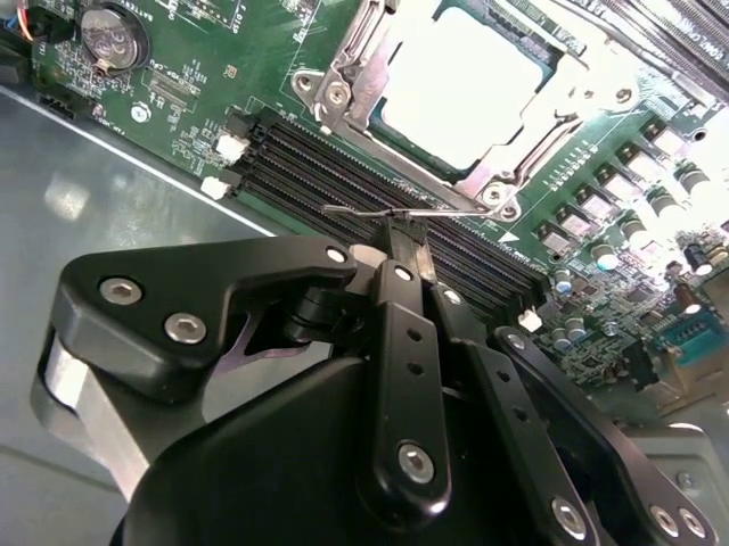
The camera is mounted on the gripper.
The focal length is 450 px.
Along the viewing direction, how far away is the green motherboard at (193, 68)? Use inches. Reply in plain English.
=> Roughly 6.5 inches from the viewpoint.
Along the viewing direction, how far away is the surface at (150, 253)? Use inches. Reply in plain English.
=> Roughly 3.3 inches from the viewpoint.
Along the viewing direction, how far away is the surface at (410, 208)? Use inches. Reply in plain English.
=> Roughly 7.4 inches from the viewpoint.
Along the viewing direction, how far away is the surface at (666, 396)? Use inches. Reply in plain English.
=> Roughly 8.0 inches from the viewpoint.
